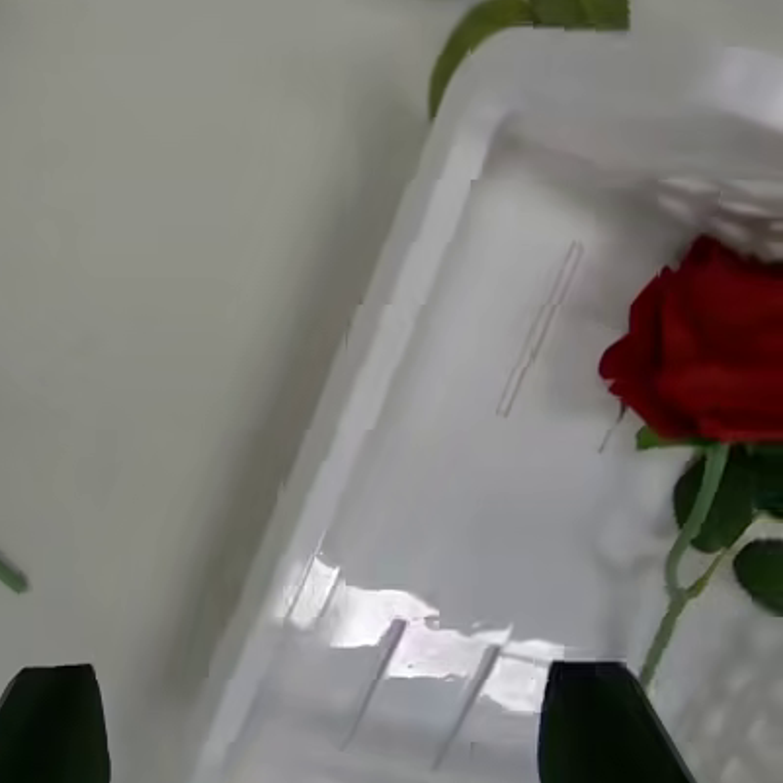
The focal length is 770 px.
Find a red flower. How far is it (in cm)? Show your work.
Pixel: (709, 346)
Opposite edges: (691, 248), (691, 438)
Apparent span = 438 - 248 = 190 px
True span: about 7.3 cm
Distance from the camera = focal length * true span / apparent span = 770 * 7.3 / 190 = 29.6 cm
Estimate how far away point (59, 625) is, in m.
0.33
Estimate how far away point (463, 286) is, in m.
0.30
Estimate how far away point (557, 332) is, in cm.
30.8
